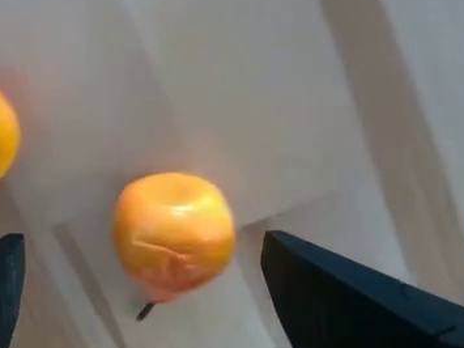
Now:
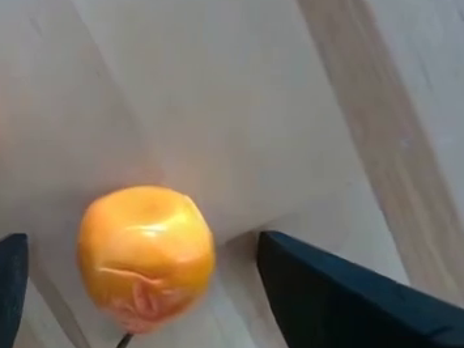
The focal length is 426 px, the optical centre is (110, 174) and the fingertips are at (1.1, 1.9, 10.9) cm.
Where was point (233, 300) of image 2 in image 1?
[246, 278]
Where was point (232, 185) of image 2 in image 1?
[252, 174]
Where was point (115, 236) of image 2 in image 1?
[148, 214]
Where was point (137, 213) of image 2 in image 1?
[168, 196]
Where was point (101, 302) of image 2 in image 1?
[132, 272]
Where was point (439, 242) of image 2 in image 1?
[437, 238]
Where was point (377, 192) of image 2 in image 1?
[384, 190]
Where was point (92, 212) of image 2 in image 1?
[128, 193]
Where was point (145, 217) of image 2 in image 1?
[175, 199]
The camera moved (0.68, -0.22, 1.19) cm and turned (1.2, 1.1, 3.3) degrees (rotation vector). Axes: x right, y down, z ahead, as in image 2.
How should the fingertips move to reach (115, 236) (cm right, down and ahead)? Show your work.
In image 1: (148, 214)
Lens distortion: small
Corrected for the turn = (148, 214) rotated by (-1.2, -1.1, -3.3) degrees = (142, 221)
Shift in x = 142 - 115 = 27 px
Pixels from centre = 142 - 110 = 32 px
Depth = (focal length × move right - pixels from centre × move ahead) / shift = (426 × 0.68 - 32 × 1.19) / 27 = (289.68 - 38.08) / 27 = 251.6 / 27 = 9.3 cm
Right of the camera = (x - centre x) × depth / focal length = (115 - 110) × 9.3 / 426 = 0.1 cm
Down from the camera = (y - centre y) × depth / focal length = (236 - 174) × 9.3 / 426 = 1.4 cm
From the fingertips = (right, down, depth) - fingertips = (0.1, 1.4, 9.3) - (1.1, 1.9, 10.9) = (-1.0, -0.5, -1.6) cm
Would closing now pinch that exact spot? maybe
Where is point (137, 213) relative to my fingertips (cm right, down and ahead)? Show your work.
In image 1: (168, 196)
Lens distortion: small
Corrected for the turn = (168, 196) rotated by (-1.2, -1.1, -3.3) degrees = (161, 202)
Shift in x = 161 - 137 = 24 px
Pixels from centre = 161 - 110 = 51 px
Depth = (focal length × move right - pixels from centre × move ahead) / shift = (426 × 0.68 - 51 × 1.19) / 24 = (289.68 - 60.69) / 24 = 228.99 / 24 = 9.5 cm
Right of the camera = (x - centre x) × depth / focal length = (137 - 110) × 9.5 / 426 = 0.6 cm
Down from the camera = (y - centre y) × depth / focal length = (213 - 174) × 9.5 / 426 = 0.9 cm
From the fingertips = (right, down, depth) - fingertips = (0.6, 0.9, 9.5) - (1.1, 1.9, 10.9) = (-0.5, -1.0, -1.4) cm
Would closing now pinch that exact spot? maybe
